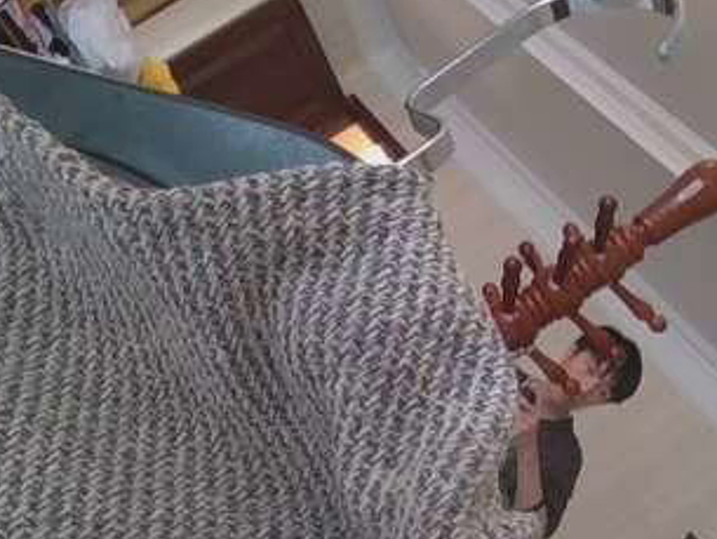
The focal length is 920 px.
- the surface at (614,38) depth (feet): 11.5
- camera range to the surface at (614,97) (feet): 11.9
- the surface at (555,311) depth (from camera) (feet): 4.8
- measured distance the surface at (487,205) to the surface at (287,12) (feet): 5.0
- distant one of the surface at (351,3), the surface at (454,15): surface at (351,3)
- depth to the surface at (487,205) (feet): 15.9
